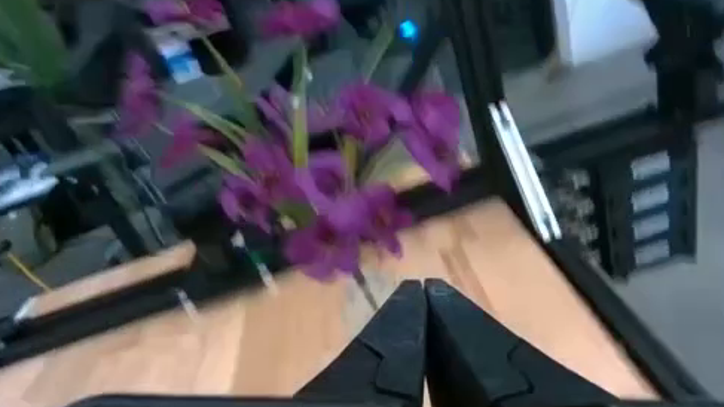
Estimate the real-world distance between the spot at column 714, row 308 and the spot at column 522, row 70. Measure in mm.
As the crow flies, the spot at column 714, row 308 to the spot at column 522, row 70 is 2047 millimeters.
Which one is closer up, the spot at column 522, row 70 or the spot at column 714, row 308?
Between the spot at column 522, row 70 and the spot at column 714, row 308, the lens is nearest to the spot at column 714, row 308.
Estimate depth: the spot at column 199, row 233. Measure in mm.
The estimated depth of the spot at column 199, row 233 from the camera is 576 millimeters.
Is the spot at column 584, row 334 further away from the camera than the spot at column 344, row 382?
Yes.
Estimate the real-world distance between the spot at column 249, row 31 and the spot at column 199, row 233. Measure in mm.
The 3D distance between the spot at column 249, row 31 and the spot at column 199, row 233 comes to 312 millimeters.
